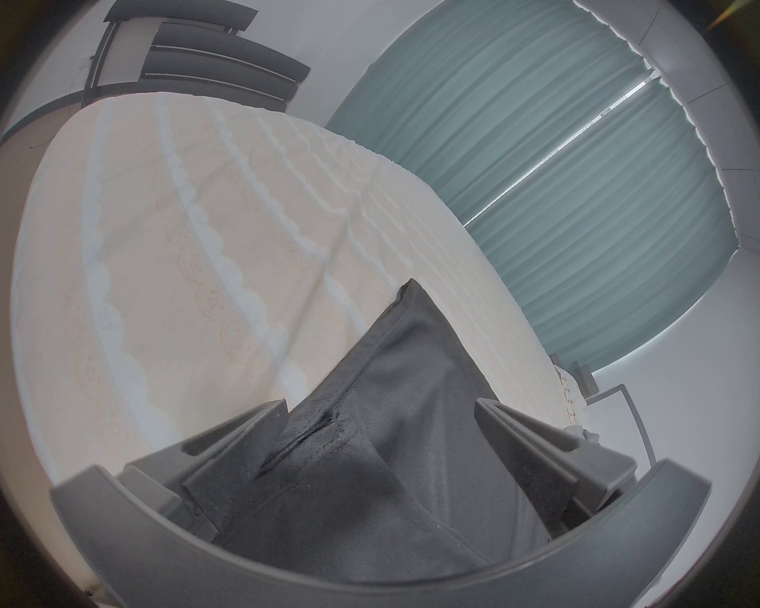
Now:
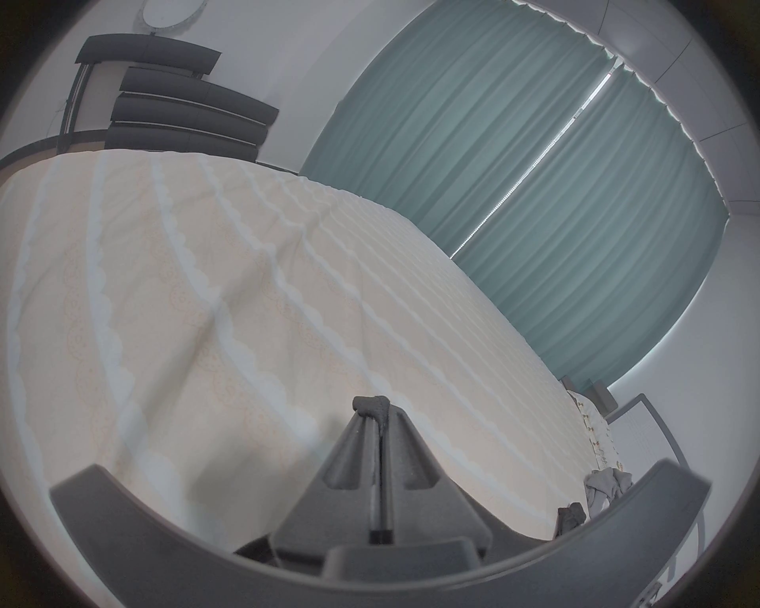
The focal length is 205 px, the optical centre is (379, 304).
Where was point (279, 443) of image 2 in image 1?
[384, 288]
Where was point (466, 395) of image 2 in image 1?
[469, 311]
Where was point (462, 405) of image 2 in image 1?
[466, 315]
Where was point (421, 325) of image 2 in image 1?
[442, 262]
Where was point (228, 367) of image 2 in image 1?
[356, 249]
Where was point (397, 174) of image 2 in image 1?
[422, 141]
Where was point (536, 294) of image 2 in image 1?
[538, 272]
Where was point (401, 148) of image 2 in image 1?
[429, 116]
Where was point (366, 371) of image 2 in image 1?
[415, 273]
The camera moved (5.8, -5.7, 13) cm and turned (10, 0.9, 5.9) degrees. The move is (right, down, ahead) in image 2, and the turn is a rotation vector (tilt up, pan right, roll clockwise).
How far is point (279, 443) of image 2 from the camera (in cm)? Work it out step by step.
In image 1: (384, 288)
Lens distortion: too large to triangulate
Depth by eye ~ 9.5 cm
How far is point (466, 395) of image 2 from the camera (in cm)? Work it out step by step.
In image 1: (469, 311)
Lens distortion: too large to triangulate
Depth by eye ~ 24.3 cm
